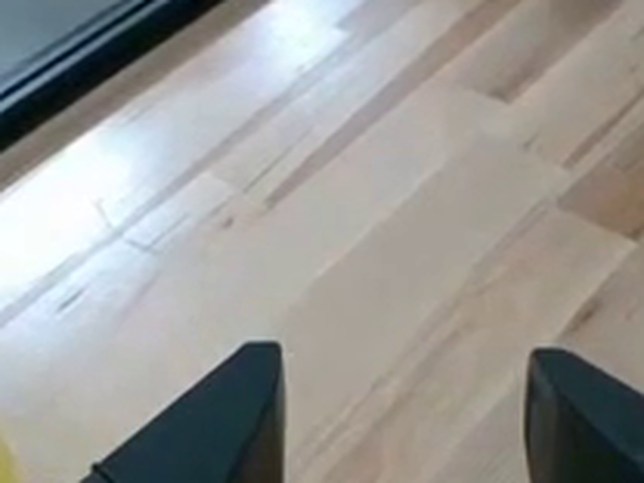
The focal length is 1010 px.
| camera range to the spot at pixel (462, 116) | 46 cm |
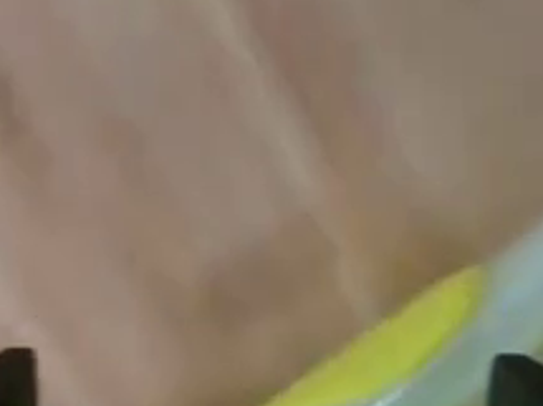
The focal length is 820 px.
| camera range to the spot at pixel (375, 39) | 13 cm |
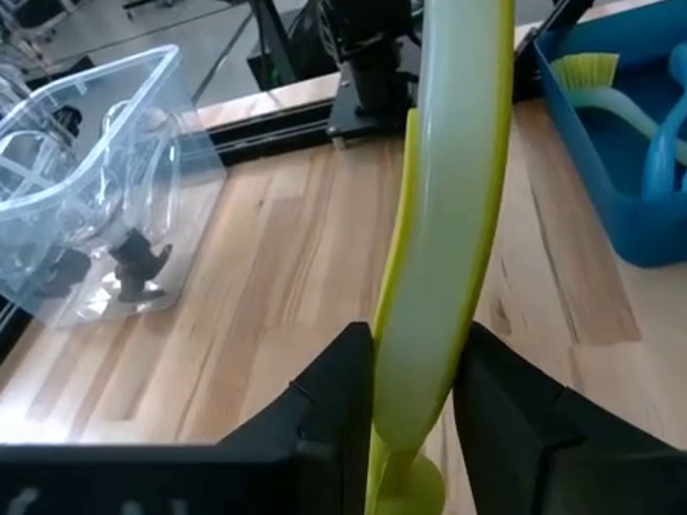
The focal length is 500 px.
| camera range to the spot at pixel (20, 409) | 43 cm |
